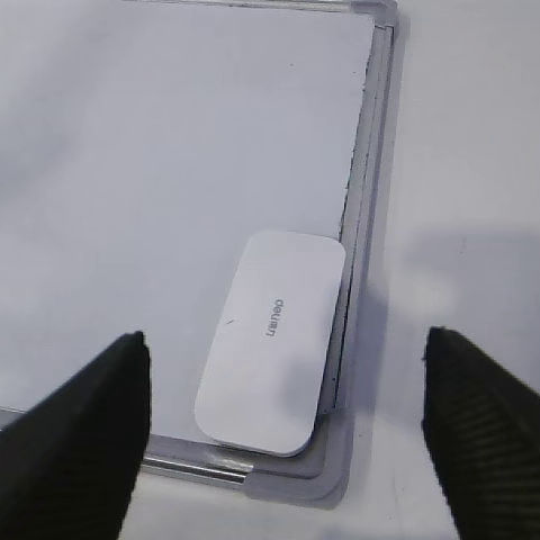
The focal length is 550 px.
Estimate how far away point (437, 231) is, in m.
0.41
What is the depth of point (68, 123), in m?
0.48
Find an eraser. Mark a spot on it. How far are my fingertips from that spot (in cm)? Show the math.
Where the fingertips would meet: at (284, 365), depth ≈ 12.1 cm
Eraser: at (270, 341), depth ≈ 32.5 cm
Ahead = object depth - fingertip depth = 32.5 - 12.1 = 20.4 cm
Right of the fingertips ≈ -1.0 cm
Down from the fingertips ≈ 2.9 cm
Straight-line distance = sqrt(ahead^2 + right^2 + down^2) = sqrt(20.4^2 + (-1.0)^2 + 2.9^2) = 20.6 cm
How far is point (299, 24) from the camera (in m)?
0.55
